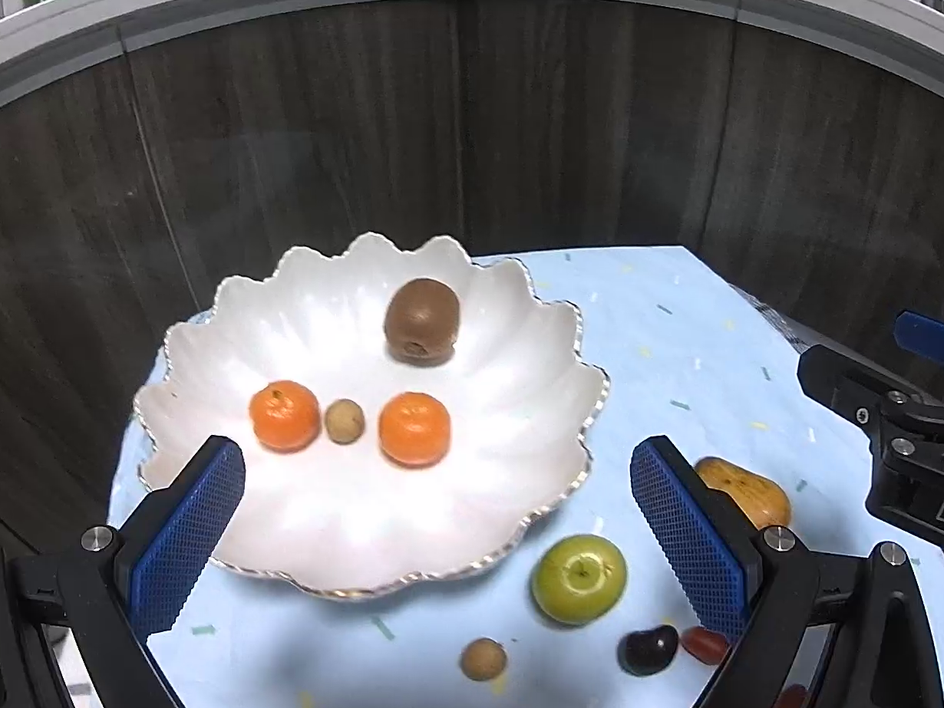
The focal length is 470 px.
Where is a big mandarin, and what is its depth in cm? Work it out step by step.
Pixel: (282, 408)
Edges: (276, 380), (295, 450)
Size in pixels = √((295 − 276)² + (450 − 380)²) = 73 px
Actual size ≈ 4.6 cm
Distance = focal length × actual size ÷ size in pixels = 470 × 4.6 ÷ 73 = 29.6 cm
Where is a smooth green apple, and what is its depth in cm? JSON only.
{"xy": [581, 574], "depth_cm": 18.9}
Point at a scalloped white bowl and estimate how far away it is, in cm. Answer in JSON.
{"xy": [329, 519], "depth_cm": 25.1}
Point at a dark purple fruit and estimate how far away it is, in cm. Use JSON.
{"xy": [645, 654], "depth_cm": 16.4}
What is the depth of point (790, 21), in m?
0.293
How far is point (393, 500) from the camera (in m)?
0.262
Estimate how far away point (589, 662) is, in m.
0.180
